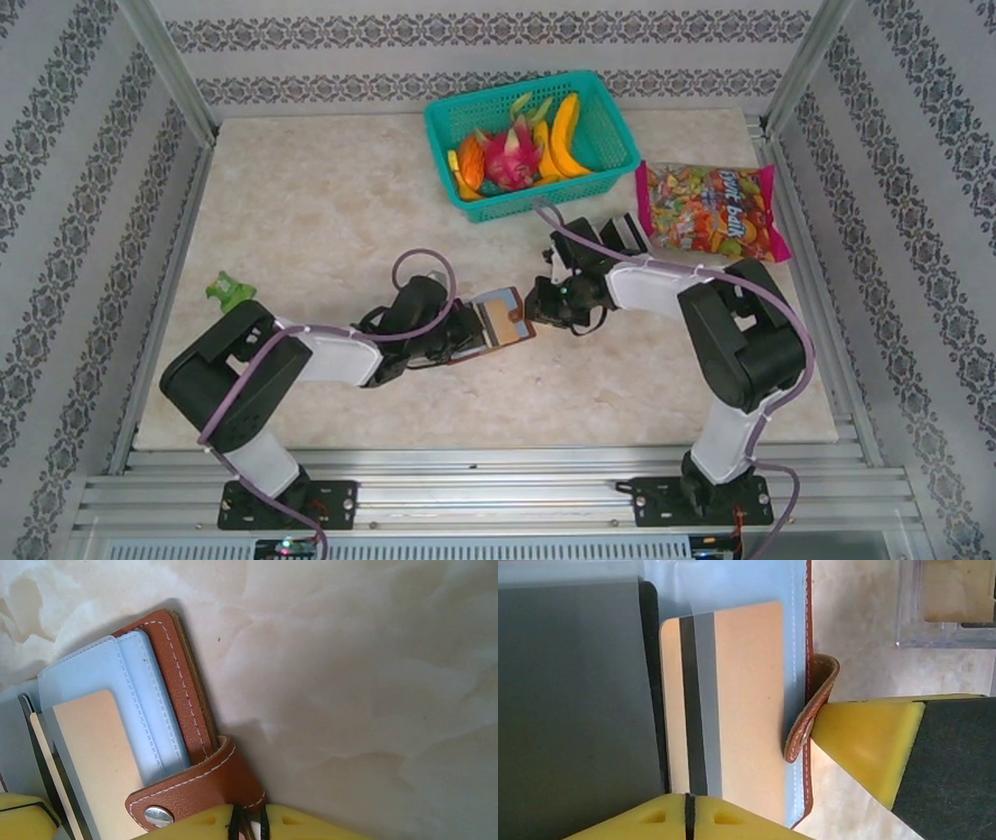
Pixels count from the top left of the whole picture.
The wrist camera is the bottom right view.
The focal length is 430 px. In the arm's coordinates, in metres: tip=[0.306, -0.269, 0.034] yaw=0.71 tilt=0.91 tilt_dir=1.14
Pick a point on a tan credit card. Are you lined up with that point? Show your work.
Tan credit card: at (748, 707)
Where the gripper would land if it went straight down: (655, 803)
Gap right in the image ≈ 0.041 m
Gap up in the image ≈ 0.017 m
Image right, in the arm's axes = (cos(yaw), sin(yaw)) = (cos(0.71), sin(0.71)) = (0.758, 0.652)
Image up, in the arm's axes = (-sin(yaw), cos(yaw)) = (-0.652, 0.758)
Move = gap right * image right + gap up * image up = 0.041 * (0.758, 0.652) + 0.017 * (-0.652, 0.758) = (0.020, 0.040) m
New position = tip + move = (0.306, -0.269) + (0.020, 0.040) = (0.326, -0.229) m
Length of the move = sqrt(0.020^2 + 0.040^2) = 0.045 m
Lined up (within 0.02 m)? 0.045 >= 0.02, so no
